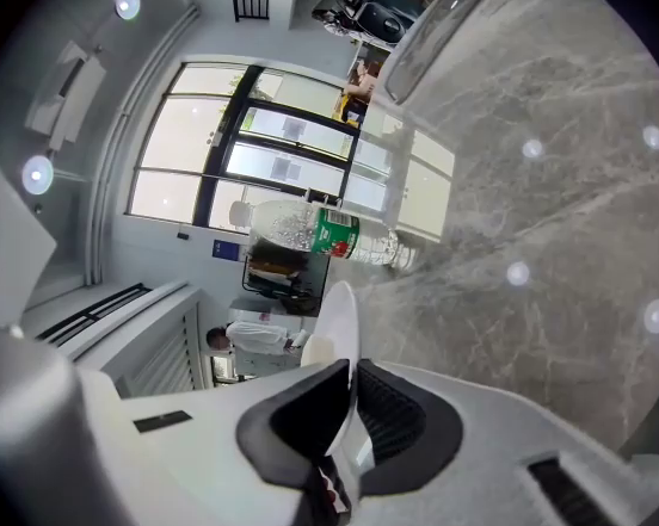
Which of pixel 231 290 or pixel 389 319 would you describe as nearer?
pixel 389 319

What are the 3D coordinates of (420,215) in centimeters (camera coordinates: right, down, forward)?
(12.1, -6.6, 21.9)

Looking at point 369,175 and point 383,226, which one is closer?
point 383,226

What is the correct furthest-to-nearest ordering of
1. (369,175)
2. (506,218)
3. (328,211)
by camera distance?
(369,175)
(328,211)
(506,218)

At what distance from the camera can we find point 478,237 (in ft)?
0.435

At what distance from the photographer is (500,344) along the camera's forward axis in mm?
94

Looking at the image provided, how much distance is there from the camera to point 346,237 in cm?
23.5

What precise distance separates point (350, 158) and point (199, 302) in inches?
160.24

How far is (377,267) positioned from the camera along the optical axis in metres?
0.313

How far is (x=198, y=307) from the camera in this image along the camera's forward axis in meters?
3.031

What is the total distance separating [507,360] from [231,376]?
514.3 cm

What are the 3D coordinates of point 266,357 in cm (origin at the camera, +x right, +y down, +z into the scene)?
(-115.0, 166.3, 294.7)

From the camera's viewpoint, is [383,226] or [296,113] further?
[296,113]

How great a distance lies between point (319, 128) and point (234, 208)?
159.16 inches

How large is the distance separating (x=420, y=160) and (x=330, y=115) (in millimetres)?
4163

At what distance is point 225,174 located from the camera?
3.083 m

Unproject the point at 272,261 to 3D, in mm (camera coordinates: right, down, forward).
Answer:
(-912, -22, 2872)

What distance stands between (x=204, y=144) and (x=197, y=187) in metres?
0.870

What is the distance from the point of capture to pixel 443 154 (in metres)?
0.187

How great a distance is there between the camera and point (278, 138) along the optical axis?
3151 millimetres

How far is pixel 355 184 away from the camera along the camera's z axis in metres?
0.544

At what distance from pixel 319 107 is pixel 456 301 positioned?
4.434 m

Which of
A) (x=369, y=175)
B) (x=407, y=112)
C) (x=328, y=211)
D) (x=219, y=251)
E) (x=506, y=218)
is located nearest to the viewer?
(x=506, y=218)
